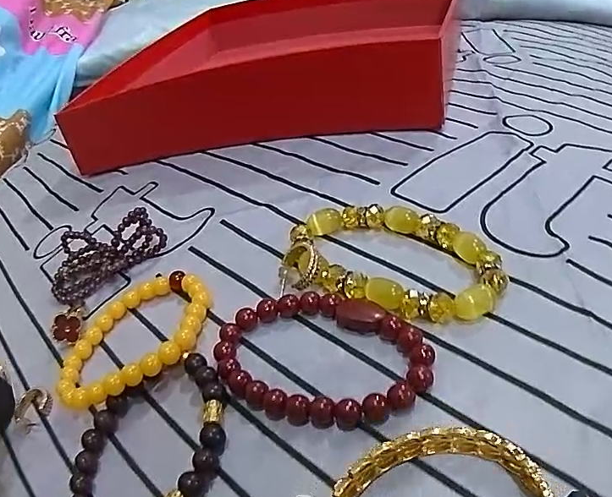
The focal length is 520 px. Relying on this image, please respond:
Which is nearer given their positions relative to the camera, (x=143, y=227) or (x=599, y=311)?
(x=599, y=311)

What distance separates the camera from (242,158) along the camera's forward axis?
0.938 ft

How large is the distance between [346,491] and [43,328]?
0.169 m

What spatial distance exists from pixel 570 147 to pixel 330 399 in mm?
178

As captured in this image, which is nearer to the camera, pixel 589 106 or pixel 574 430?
pixel 574 430

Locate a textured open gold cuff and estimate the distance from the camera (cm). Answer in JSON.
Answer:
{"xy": [439, 442], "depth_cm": 12.4}

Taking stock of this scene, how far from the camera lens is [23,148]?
493 millimetres

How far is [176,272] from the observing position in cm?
20.9

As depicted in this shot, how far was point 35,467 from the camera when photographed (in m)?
0.159

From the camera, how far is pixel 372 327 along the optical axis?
6.45 inches

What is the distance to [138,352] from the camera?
188 millimetres

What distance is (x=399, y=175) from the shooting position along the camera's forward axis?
0.773 feet

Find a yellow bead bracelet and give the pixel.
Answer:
(135, 345)

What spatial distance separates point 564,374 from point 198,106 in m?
0.236

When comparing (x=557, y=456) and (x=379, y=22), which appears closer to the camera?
(x=557, y=456)

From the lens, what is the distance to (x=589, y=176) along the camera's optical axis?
210 millimetres

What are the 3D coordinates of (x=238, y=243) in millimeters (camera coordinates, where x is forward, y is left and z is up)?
(223, 29, 3)

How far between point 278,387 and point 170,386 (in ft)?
0.132

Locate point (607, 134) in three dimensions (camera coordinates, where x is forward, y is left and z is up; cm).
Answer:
(23.9, -15.0, 6.8)
